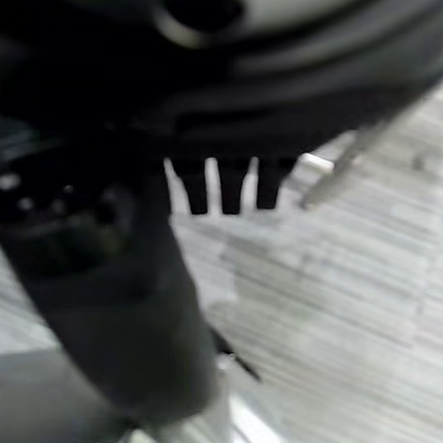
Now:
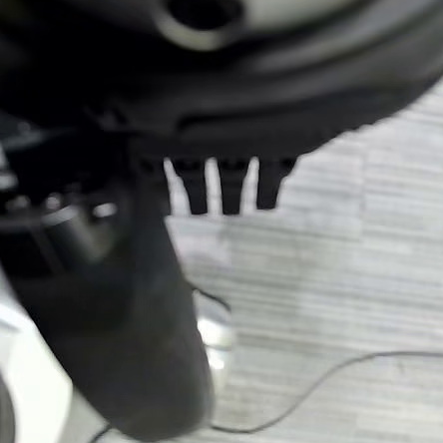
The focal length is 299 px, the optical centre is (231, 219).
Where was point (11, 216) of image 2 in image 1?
on the gripper
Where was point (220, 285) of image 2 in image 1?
[256, 354]
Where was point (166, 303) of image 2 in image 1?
on the gripper
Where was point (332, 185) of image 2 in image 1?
[393, 279]
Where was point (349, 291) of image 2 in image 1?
[390, 399]
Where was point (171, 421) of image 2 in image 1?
on the gripper
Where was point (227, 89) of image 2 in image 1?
on the gripper
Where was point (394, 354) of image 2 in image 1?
out of view
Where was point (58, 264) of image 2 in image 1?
on the gripper
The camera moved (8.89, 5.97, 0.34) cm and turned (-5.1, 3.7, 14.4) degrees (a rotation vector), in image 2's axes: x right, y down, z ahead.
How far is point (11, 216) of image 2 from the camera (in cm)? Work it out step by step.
In image 1: it moves with the camera, so can't triangulate
Depth ~ 5.6 cm
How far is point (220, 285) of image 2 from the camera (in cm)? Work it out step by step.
In image 1: (256, 354)
Lens distortion: small
With the camera's turn undone = (256, 354) rotated by (5.1, -3.7, -14.4) degrees = (264, 315)
Disparity in x = 264 - 220 = 44 px
Pixels from centre = 264 - 231 = 33 px
Depth = (focal length * move right - pixels from centre * move ahead) / disparity = (299 * 8.89 - 33 * 0.34) / 44 = (2658.11 - 11.22) / 44 = 2646.89 / 44 = 60.2 cm
